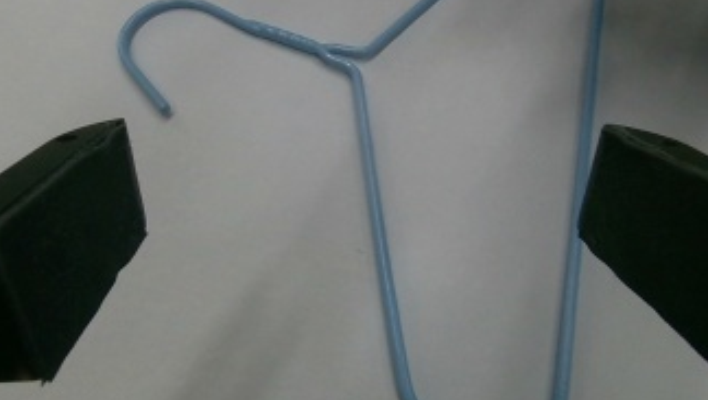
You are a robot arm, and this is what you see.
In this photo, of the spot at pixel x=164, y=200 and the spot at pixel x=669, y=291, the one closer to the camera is the spot at pixel x=669, y=291.
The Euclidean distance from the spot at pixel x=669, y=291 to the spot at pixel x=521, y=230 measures 11 cm.
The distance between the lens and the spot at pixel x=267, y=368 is 15 cm.
